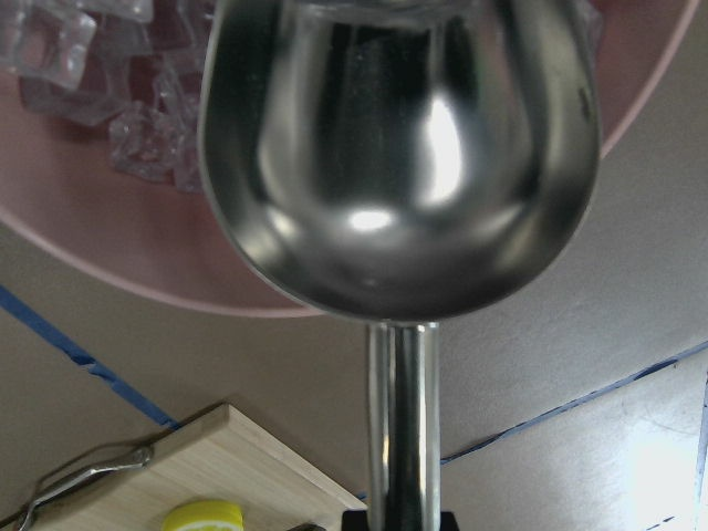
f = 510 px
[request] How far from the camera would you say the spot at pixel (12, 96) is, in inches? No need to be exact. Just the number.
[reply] 6
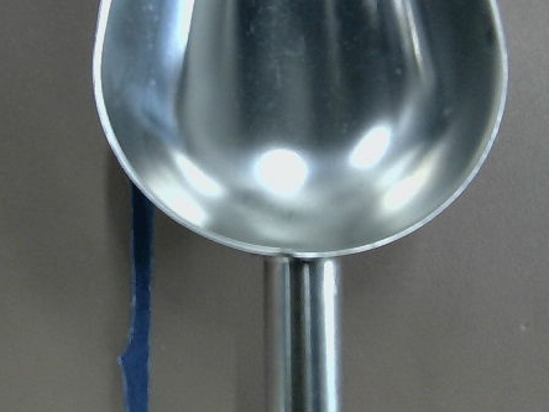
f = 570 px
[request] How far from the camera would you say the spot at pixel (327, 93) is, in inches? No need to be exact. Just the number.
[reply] 6
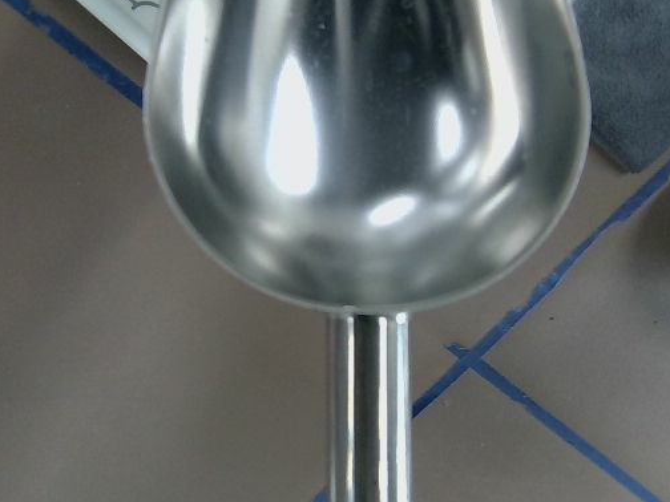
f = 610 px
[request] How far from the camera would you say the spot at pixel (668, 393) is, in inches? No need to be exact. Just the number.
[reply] 18
